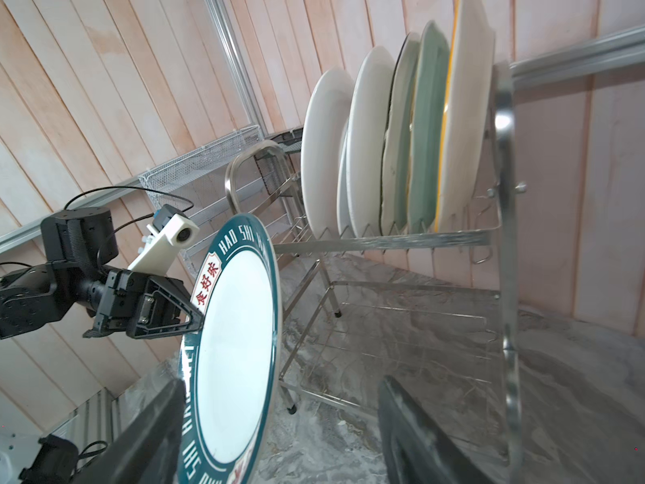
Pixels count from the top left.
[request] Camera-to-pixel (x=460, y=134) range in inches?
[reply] 8.2 inches
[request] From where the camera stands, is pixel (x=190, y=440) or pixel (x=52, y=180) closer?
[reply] Pixel (x=190, y=440)
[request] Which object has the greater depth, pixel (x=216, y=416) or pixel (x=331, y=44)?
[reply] Pixel (x=331, y=44)
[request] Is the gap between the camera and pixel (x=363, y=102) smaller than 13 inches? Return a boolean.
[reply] True
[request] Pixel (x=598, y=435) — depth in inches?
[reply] 15.0 inches
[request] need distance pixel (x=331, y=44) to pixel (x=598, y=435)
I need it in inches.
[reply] 28.1 inches
